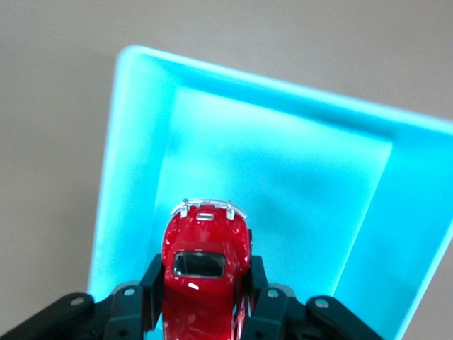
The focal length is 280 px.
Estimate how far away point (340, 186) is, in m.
0.277
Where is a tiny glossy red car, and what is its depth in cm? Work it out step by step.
Position in the image: (207, 237)
Endpoints: (165, 269), (248, 269)
Size in the image = 248 − 165 = 83 px
Physical size ≈ 4.0 cm
Depth = focal length × physical size / size in the image = 280 × 4.0 / 83 = 13.5 cm
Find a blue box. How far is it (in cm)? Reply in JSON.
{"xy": [340, 180], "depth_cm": 27.6}
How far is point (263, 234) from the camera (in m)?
0.298
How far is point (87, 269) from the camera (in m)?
0.336
